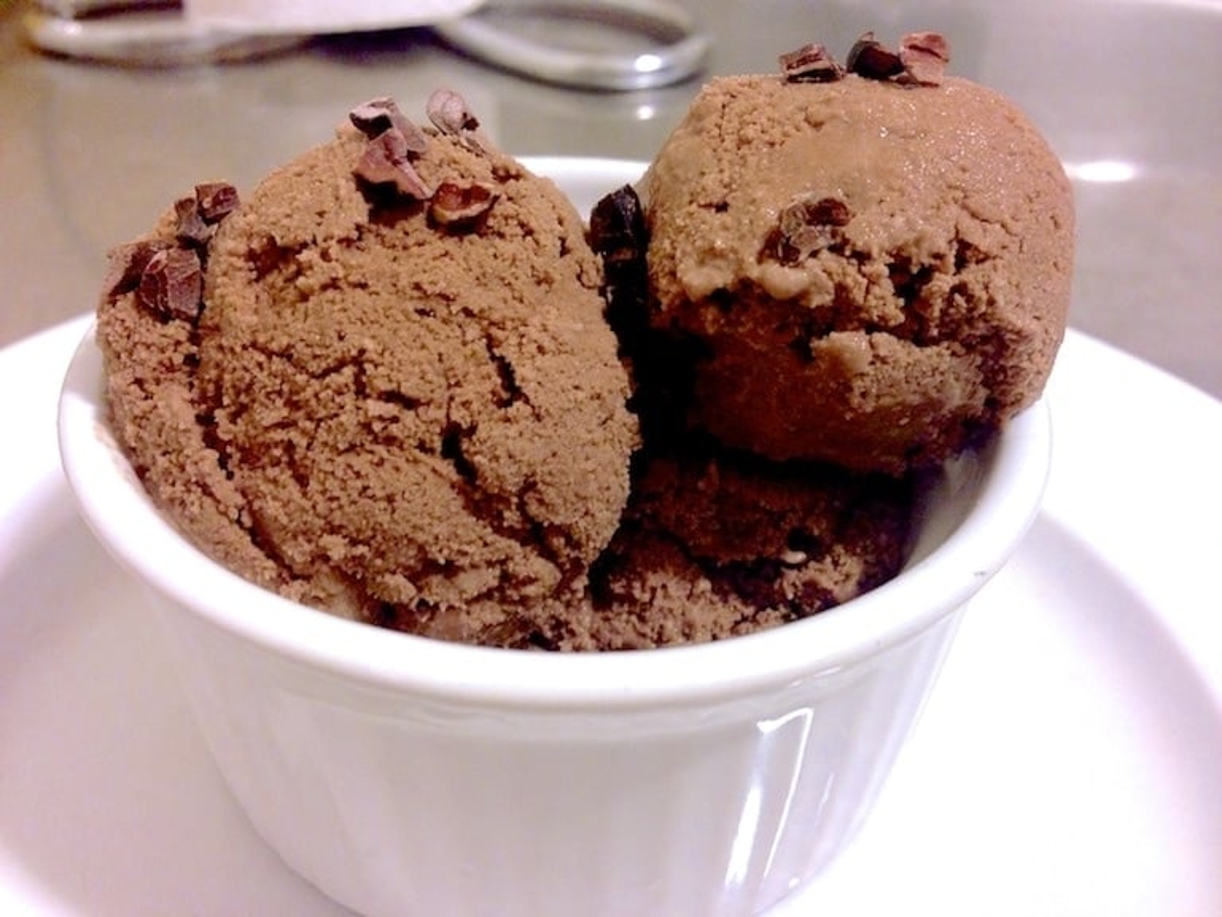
- What distance is the dark chocolate flake at (619, 226) from the camera at in mm?
= 180
- How far into the scene is the ice cream scoop at (381, 376), counting from the camera in mm?
= 166
- For a two-finger grasp, how wide is the ice cream scoop at (381, 376) in mm?
= 46
